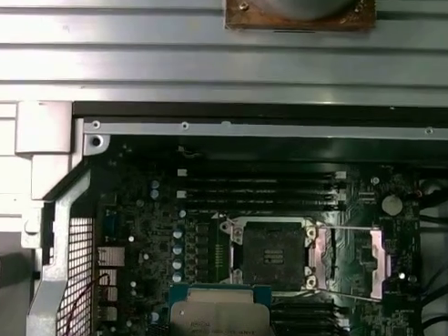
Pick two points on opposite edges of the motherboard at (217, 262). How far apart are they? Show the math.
Real size: about 30.3 cm
Endpoints: (98, 256), (420, 274)
Size in pixels = sqrt((420 - 98)^2 + (274 - 256)^2) = 323 px
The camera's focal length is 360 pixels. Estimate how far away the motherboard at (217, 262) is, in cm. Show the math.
Depth = focal length * real size / size in pixels = 360 * 30.3 / 323 = 33.8 cm
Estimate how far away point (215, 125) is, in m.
0.202
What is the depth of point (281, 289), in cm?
34.2
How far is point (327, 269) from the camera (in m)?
0.343
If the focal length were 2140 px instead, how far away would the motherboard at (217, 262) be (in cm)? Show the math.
Depth = focal length * real size / size in pixels = 2140 * 30.3 / 323 = 200.7 cm
